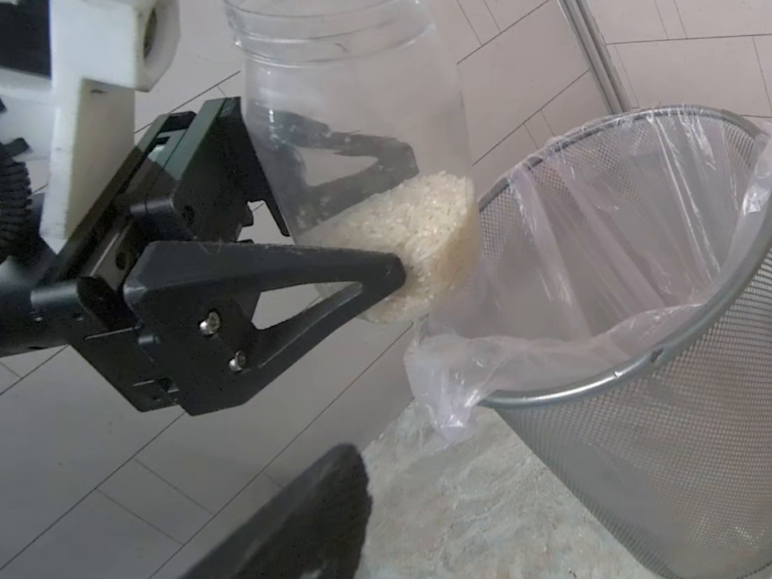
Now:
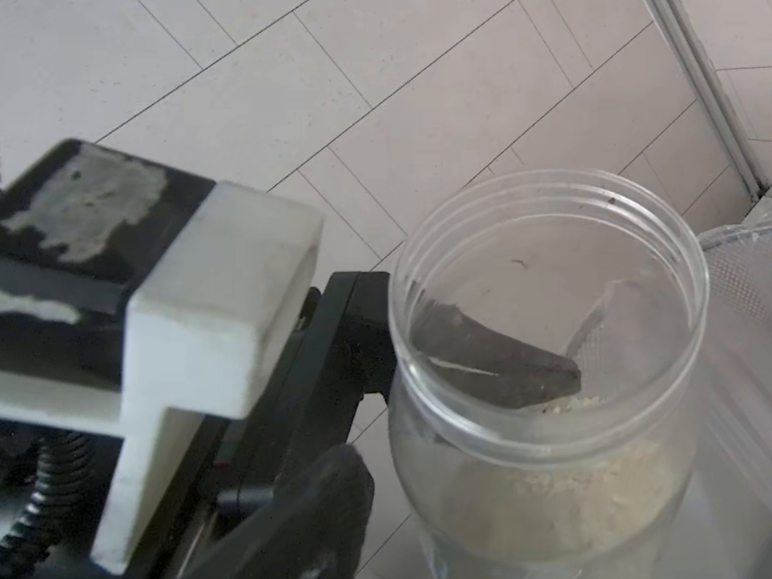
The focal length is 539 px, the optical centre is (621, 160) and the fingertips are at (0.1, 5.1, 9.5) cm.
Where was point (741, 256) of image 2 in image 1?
[614, 140]
